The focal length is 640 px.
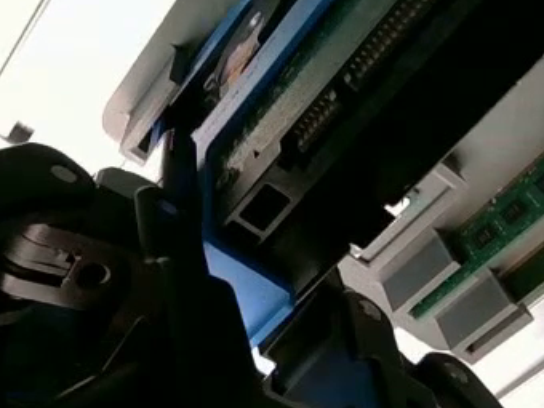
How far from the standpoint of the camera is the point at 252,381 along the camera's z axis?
83 mm

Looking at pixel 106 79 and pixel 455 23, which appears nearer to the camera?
pixel 455 23

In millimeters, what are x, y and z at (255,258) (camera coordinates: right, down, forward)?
(-3, 10, 115)

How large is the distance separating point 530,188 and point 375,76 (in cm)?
19.2

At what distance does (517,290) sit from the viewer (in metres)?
0.302

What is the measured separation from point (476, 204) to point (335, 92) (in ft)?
0.641

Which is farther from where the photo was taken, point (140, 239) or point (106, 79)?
point (106, 79)

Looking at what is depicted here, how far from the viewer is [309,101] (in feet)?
0.363

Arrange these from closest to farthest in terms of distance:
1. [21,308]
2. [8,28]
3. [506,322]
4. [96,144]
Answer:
[21,308] → [8,28] → [96,144] → [506,322]

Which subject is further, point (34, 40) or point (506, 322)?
point (506, 322)

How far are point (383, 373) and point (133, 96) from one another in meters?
0.183

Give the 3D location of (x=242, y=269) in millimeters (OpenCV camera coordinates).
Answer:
(-5, 12, 112)

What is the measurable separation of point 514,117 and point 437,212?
0.153ft

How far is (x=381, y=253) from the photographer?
28.9cm

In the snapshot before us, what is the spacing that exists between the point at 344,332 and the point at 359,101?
4.1 cm

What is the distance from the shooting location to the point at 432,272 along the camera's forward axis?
0.280 metres

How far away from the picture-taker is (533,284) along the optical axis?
0.298 meters

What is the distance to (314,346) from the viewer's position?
0.408ft

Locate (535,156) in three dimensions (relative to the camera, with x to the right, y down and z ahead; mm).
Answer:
(106, -19, 278)

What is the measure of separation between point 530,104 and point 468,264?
0.068 metres

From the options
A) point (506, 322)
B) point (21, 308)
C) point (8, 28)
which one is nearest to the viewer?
point (21, 308)

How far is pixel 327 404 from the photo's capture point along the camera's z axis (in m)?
0.108

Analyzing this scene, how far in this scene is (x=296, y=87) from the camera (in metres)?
0.119
